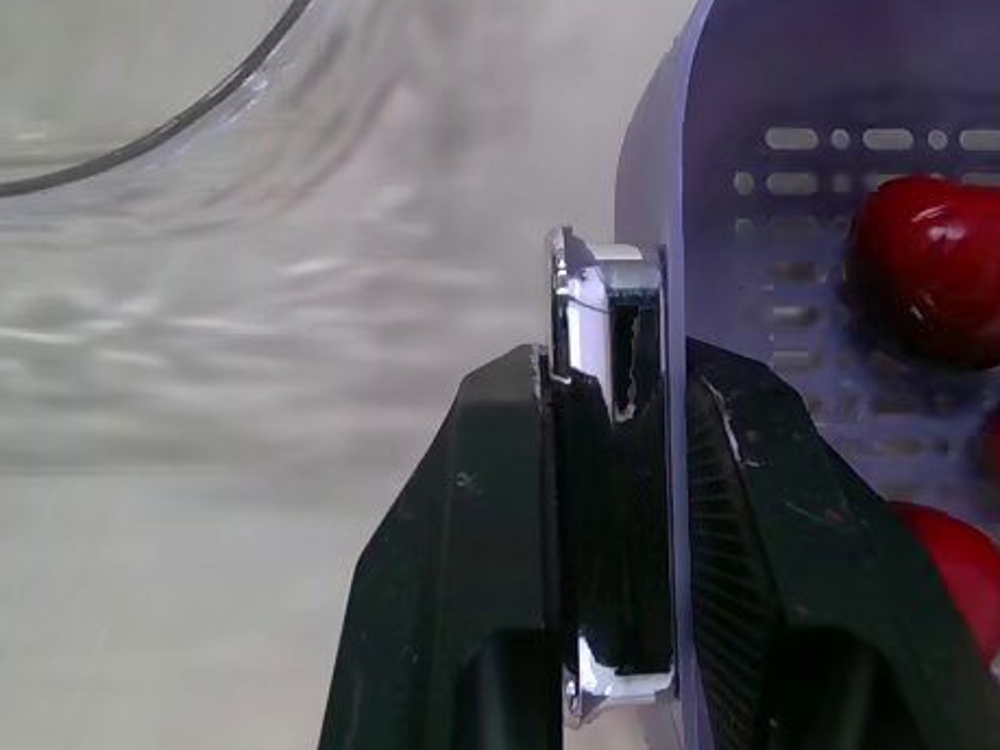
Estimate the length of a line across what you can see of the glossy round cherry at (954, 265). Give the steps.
Physical span: about 2.8 cm
Edge pixels: (940, 360), (967, 186)
Apparent span = sqrt((967 - 940)^2 + (360 - 186)^2) = 176 px
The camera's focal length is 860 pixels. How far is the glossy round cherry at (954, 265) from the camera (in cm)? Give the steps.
Depth = focal length * physical span / apparent span = 860 * 2.8 / 176 = 13.7 cm
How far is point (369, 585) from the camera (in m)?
0.064
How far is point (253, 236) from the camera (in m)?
0.154
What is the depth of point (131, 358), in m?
0.154
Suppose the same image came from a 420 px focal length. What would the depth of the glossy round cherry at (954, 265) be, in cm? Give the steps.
Depth = focal length * physical span / apparent span = 420 * 2.8 / 176 = 6.7 cm
